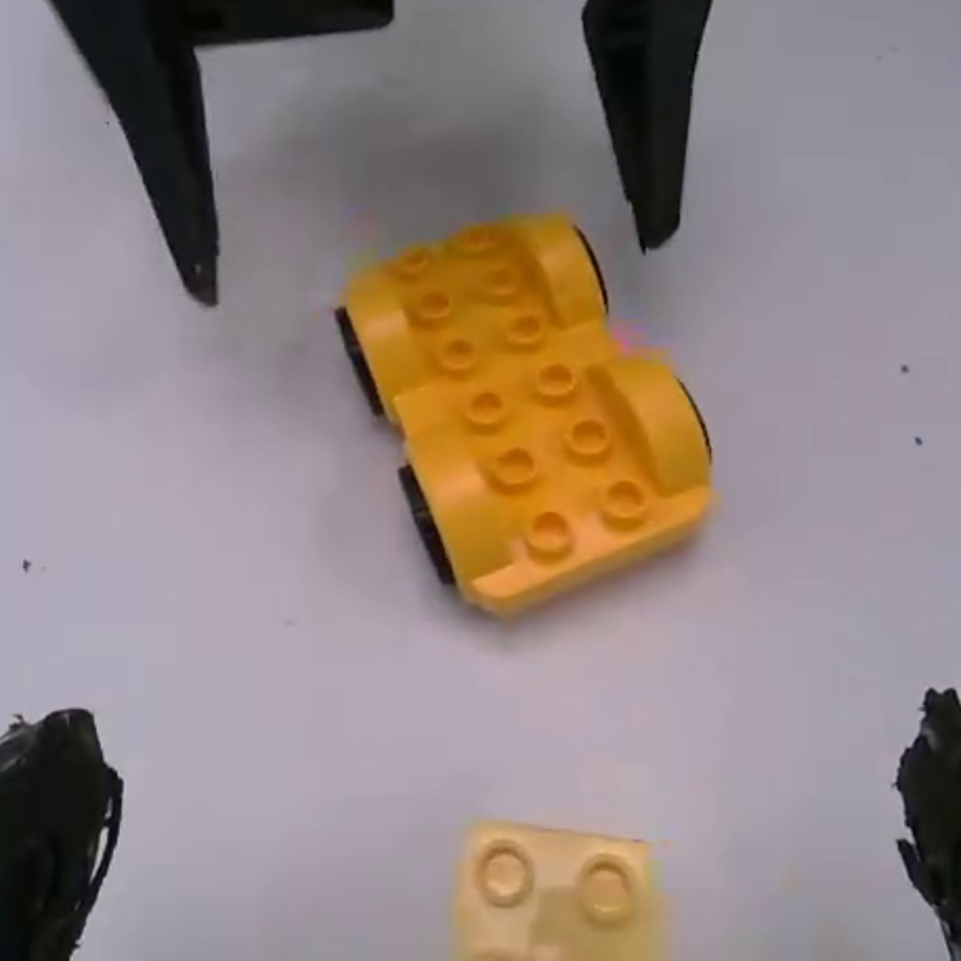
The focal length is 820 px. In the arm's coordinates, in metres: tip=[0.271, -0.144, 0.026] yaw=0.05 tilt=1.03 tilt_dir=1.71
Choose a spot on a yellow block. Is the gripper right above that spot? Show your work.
Yellow block: at (542, 892)
Spot straight below the gripper: (542, 827)
Offset right in the picture ≈ 0.000 m
Offset up in the picture ≈ -0.010 m
Picture right, in the arm's axes = (cos(yaw), sin(yaw)) = (cos(0.05), sin(0.05)) = (0.999, 0.050)
Picture up, in the arm's axes = (-sin(yaw), cos(yaw)) = (-0.050, 0.999)
Move = offset right * picture right + offset up * picture up = 0.000 * (0.999, 0.050) + (-0.010) * (-0.050, 0.999) = (0.001, -0.010) m
Goal = tip + move = (0.271, -0.144) + (0.001, -0.010) = (0.272, -0.154) m
Distance to move = sqrt(0.001^2 + (-0.010)^2) = 0.010 m
Lined up (within 0.02 m)? 0.010 < 0.02, so yes
